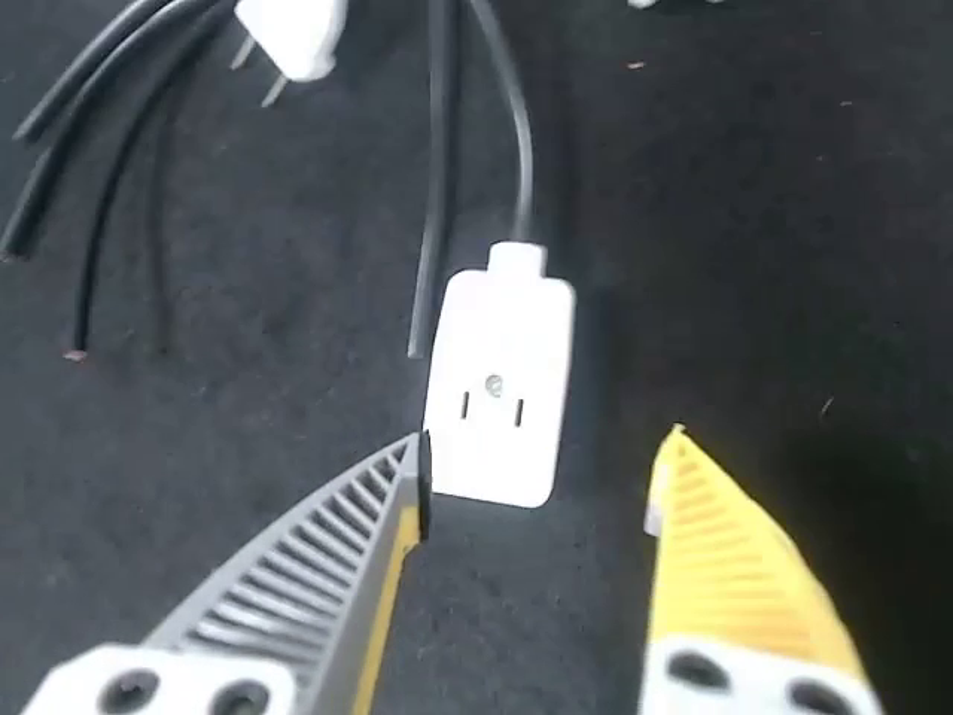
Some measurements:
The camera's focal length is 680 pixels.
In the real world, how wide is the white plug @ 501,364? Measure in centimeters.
2.8 cm wide.
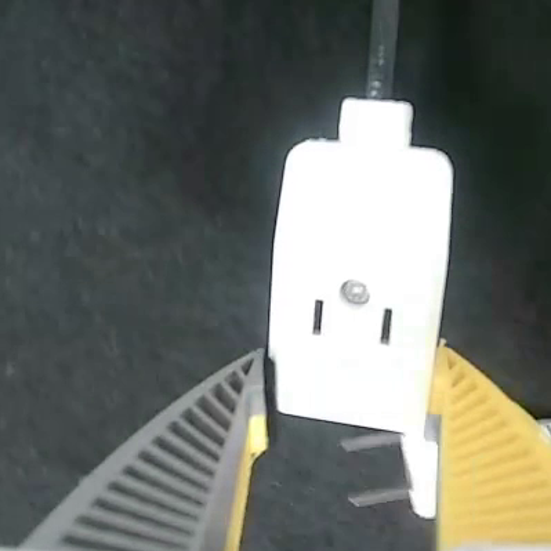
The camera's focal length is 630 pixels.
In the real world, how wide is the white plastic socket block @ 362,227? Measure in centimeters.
3.0 cm wide.
